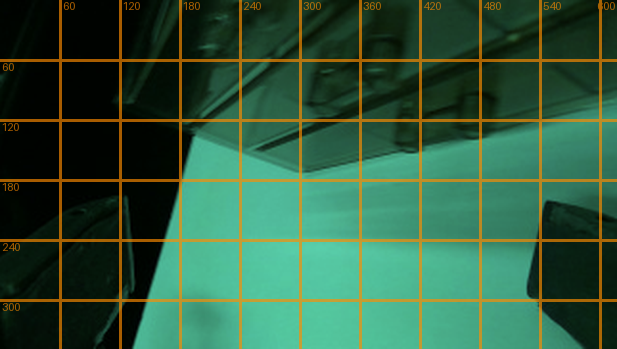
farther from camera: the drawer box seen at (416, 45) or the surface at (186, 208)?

the surface at (186, 208)

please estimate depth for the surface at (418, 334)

13.7 cm

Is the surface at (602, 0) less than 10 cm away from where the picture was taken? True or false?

true

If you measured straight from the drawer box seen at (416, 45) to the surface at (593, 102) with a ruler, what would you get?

4.8 cm

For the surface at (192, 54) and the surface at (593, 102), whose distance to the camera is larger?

the surface at (192, 54)

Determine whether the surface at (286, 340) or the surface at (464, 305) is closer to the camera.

the surface at (464, 305)

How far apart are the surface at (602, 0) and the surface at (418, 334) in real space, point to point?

10.4 cm

